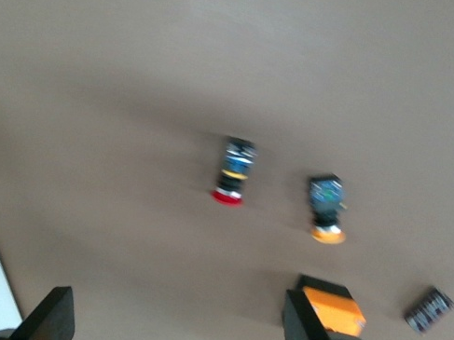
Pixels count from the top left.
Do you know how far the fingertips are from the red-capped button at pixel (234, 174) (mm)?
264
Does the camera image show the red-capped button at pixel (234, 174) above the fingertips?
yes
